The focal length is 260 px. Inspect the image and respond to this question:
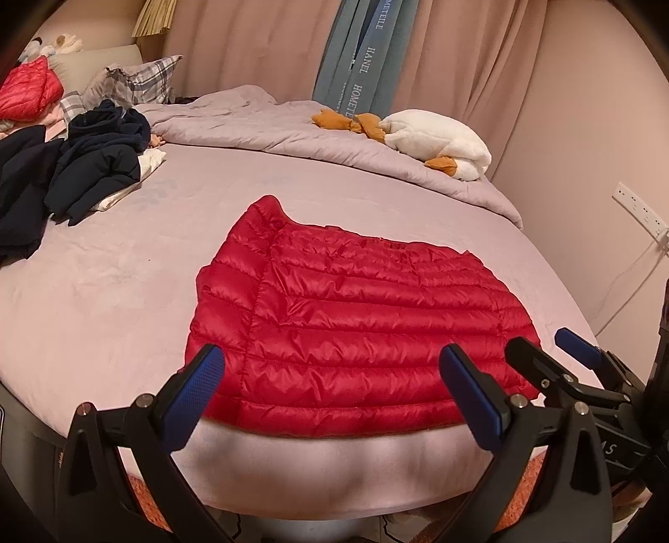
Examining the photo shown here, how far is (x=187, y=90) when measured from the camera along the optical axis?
3.392 ft

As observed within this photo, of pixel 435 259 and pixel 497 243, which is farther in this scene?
pixel 497 243

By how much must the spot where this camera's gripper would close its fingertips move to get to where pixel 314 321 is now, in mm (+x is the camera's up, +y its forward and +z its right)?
(-5, 78, -17)

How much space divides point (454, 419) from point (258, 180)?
0.60m

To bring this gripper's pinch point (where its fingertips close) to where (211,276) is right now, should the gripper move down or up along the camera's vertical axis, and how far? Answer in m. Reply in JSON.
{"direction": "up", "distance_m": 0.032}

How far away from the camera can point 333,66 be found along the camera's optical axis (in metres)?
1.05

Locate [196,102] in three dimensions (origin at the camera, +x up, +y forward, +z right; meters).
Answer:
(0.781, 0.855, -0.634)

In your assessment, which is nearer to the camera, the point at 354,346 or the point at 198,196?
the point at 354,346

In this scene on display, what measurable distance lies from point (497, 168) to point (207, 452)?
6.425 feet

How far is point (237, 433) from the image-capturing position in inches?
7.34

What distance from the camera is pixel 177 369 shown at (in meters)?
0.21

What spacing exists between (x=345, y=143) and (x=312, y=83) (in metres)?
0.74

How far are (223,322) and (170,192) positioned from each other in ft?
1.44

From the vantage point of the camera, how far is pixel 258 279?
21.9cm

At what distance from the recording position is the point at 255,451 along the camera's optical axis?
17.8cm

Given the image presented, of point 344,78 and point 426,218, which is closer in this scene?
point 426,218

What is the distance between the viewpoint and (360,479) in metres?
0.18

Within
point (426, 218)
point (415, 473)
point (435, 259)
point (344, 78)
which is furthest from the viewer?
point (344, 78)

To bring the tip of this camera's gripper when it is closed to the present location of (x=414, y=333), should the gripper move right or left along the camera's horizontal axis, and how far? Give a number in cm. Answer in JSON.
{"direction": "right", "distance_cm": 7.2}

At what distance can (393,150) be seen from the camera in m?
0.86

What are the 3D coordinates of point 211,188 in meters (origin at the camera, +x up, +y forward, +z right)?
(0.187, 0.494, -0.270)

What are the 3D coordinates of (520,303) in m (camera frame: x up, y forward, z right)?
(-0.044, 0.306, 0.274)

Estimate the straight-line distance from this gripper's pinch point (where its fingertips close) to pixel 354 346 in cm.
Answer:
6.9

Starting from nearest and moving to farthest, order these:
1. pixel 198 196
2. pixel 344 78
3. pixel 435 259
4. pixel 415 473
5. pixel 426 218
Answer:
pixel 415 473 < pixel 435 259 < pixel 198 196 < pixel 426 218 < pixel 344 78

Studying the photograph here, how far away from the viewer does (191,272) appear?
12.28 inches

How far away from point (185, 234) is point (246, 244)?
20.7cm

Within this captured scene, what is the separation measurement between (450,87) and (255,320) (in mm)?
1636
